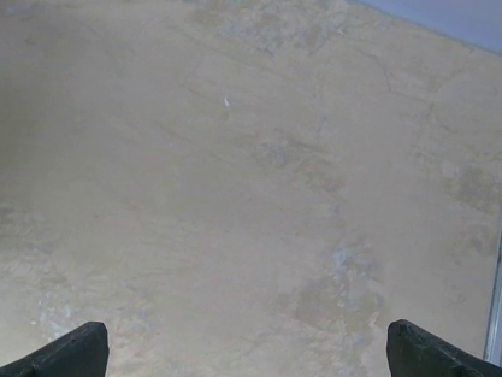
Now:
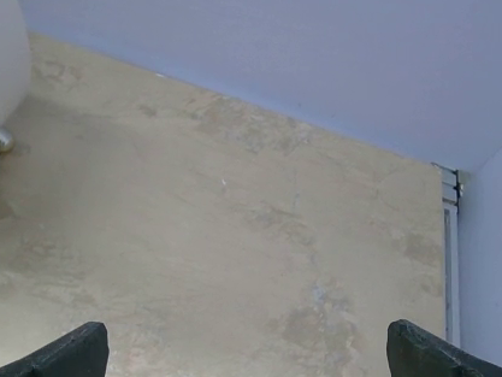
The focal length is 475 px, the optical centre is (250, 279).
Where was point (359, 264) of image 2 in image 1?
[396, 214]
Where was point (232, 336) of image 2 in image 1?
[233, 318]
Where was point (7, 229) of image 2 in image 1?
out of view
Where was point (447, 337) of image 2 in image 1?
[492, 303]
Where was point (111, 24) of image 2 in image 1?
out of view
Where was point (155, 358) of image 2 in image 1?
[142, 349]
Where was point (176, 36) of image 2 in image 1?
out of view
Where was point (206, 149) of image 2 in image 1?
[203, 52]
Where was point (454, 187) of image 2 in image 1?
out of view
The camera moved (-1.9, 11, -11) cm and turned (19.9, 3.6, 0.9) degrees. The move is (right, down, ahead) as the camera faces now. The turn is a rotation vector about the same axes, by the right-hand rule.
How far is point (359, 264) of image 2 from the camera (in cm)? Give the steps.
In image 1: (396, 214)
Lens distortion: small
Without the rotation = (396, 214) rotated by (-19.9, -3.6, -0.9) degrees = (366, 379)
Shift in y = 379 - 264 = 115 px
Pixels from centre = 379 - 279 = 100 px
Depth = (focal length × move down - pixels from centre × move ahead) / shift = (475 × 11 - 100 × (-11)) / 115 = (5225 - (-1100)) / 115 = 6325 / 115 = 55.0 cm
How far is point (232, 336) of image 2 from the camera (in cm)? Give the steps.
In image 1: (233, 318)
Lens distortion: small
Without the rotation = (233, 318) rotated by (-19.9, -3.6, -0.9) degrees = (202, 498)
Shift in y = 498 - 336 = 162 px
Pixels from centre = 498 - 279 = 219 px
Depth = (focal length × move down - pixels from centre × move ahead) / shift = (475 × 11 - 219 × (-11)) / 162 = (5225 - (-2409)) / 162 = 7634 / 162 = 47.1 cm
